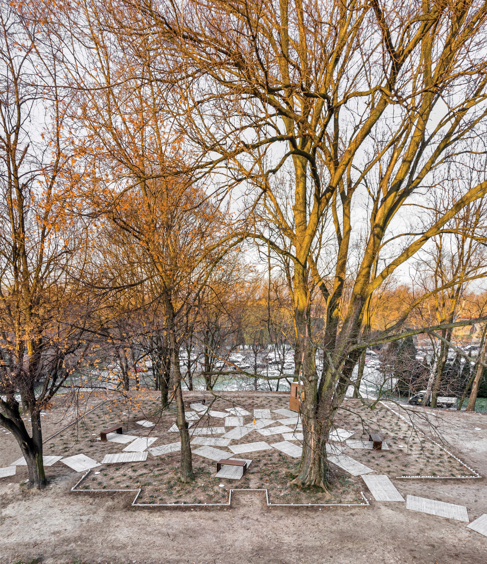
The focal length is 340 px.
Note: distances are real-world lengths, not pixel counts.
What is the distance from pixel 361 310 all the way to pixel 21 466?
8191 mm

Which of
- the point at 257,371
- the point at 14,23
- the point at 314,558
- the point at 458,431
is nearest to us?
the point at 314,558

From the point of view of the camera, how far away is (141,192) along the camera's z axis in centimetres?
789

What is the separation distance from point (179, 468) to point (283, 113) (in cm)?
724

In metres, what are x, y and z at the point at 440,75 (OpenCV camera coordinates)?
(2.89, -3.03, 4.98)

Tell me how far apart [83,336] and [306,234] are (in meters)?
5.12

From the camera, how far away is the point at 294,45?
4984mm

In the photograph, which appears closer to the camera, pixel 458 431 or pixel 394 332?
pixel 394 332

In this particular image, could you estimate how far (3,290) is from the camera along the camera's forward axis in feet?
27.4

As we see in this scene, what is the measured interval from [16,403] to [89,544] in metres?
2.96

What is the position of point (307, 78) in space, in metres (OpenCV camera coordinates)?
(0.92, -2.96, 4.93)

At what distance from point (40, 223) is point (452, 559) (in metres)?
8.70

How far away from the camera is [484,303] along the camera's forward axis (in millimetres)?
15281

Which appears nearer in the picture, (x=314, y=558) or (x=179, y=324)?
(x=314, y=558)

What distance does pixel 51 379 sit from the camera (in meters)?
6.89

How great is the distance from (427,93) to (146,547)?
26.9 ft

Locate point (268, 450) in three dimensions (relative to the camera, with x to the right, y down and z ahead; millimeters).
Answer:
(611, 4138, 8328)

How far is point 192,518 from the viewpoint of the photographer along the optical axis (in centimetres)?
583

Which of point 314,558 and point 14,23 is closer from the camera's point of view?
point 314,558

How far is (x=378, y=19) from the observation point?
454 cm

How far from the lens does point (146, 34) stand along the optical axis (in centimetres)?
353

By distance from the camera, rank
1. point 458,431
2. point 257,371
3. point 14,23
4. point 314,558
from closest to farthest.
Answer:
point 314,558 → point 14,23 → point 458,431 → point 257,371

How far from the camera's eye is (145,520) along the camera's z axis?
228 inches
